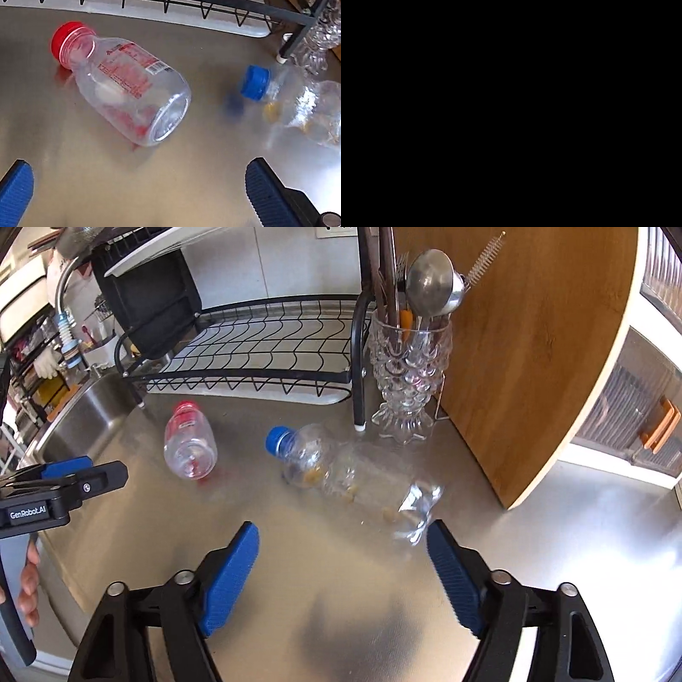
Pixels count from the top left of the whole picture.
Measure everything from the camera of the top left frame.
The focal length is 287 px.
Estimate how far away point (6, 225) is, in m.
0.082
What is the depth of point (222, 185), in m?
0.215
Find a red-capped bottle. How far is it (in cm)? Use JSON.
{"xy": [127, 89], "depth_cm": 18.4}
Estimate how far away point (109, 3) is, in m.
0.263
